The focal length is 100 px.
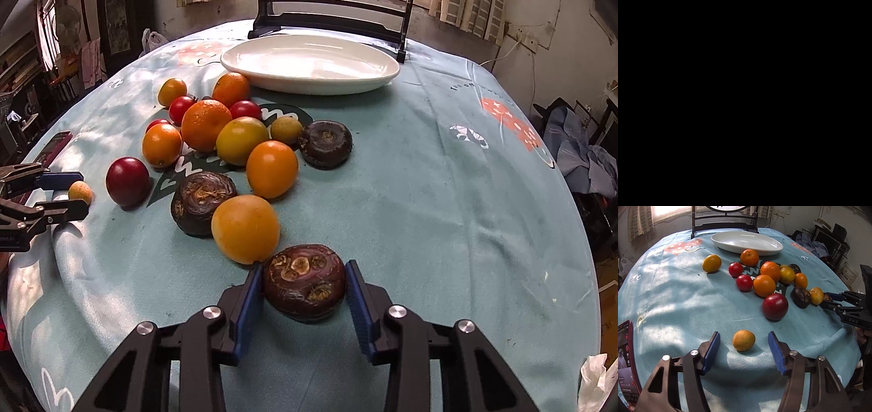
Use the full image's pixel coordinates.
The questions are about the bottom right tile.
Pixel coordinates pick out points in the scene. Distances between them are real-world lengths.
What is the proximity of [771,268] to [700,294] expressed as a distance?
137 mm

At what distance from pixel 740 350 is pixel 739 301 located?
8.2 cm

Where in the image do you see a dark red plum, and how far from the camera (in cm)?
(775,307), 13.3 cm

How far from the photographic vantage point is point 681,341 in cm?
10.4

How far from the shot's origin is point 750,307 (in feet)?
0.530

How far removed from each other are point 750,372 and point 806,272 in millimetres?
327

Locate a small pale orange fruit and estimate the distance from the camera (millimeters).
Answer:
(744, 340), 107 millimeters

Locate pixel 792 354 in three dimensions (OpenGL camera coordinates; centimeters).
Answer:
(3.9, -3.8, -7.2)

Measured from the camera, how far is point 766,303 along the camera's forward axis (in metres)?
0.139

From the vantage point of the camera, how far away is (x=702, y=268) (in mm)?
206

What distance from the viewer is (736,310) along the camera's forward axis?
0.155m

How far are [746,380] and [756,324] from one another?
0.258 feet

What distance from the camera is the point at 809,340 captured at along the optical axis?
137 mm

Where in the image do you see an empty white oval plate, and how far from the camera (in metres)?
(747,242), 0.337 metres

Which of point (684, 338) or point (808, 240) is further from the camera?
point (808, 240)

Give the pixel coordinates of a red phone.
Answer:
(625, 361)

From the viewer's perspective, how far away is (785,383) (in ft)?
0.313

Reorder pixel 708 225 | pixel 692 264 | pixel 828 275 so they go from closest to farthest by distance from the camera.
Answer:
pixel 692 264
pixel 828 275
pixel 708 225

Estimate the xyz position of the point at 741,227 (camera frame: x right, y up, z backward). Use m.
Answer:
(-0.019, 0.461, -0.445)

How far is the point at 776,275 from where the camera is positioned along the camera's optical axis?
18.2 cm
